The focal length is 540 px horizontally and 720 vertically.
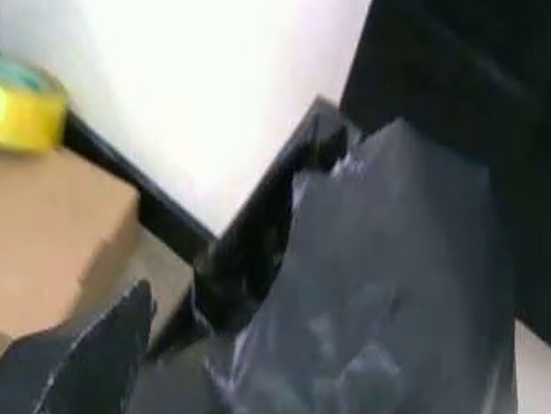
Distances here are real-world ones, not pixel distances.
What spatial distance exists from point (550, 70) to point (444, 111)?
0.070 metres

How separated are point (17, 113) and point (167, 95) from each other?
152mm

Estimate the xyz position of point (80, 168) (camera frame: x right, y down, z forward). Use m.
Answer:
(-0.212, -0.030, 0.614)

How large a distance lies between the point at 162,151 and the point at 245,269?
354mm

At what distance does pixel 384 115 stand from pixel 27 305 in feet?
1.115

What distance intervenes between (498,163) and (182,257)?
0.396m

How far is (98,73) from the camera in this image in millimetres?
629

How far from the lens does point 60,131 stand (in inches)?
24.85

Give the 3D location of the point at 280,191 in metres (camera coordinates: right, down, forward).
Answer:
(0.003, -0.005, 0.261)

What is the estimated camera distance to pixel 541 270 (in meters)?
0.370

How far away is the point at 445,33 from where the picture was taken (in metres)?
0.353

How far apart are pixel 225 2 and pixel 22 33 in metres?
0.303

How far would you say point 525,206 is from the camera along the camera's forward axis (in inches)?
14.26

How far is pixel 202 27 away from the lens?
20.80 inches

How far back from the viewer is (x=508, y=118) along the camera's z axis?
350 mm

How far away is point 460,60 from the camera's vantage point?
35.4cm

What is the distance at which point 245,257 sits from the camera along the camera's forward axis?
0.930ft

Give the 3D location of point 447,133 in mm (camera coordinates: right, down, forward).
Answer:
(121, -38, 374)
